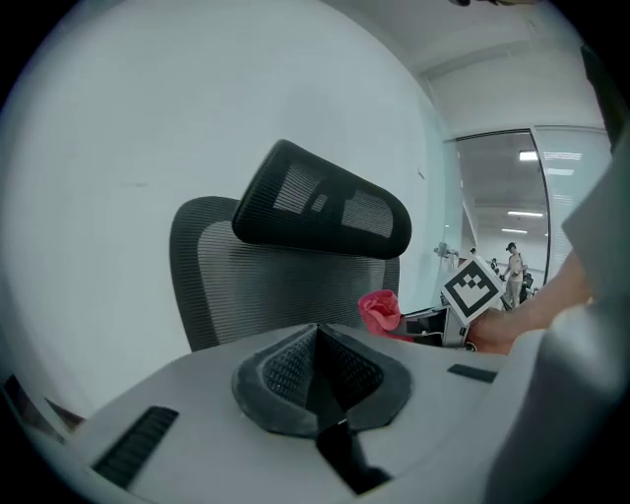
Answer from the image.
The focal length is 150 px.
the cloth @ column 380, row 308 camera depth:
23.5 centimeters.
lens-to-surface at column 271, row 364 distance:
6.1 centimeters.
the surface at column 353, row 346 vs the surface at column 227, row 192 farther:
The surface at column 227, row 192.
the surface at column 208, row 181 camera distance:
24.1 centimeters.
true distance the cloth @ column 380, row 308 to the surface at column 227, row 192:
36.5 centimeters.
the surface at column 362, row 241-the surface at column 376, row 149 closer to camera:
The surface at column 362, row 241.
camera range to the surface at column 275, row 239:
20.5 centimeters.
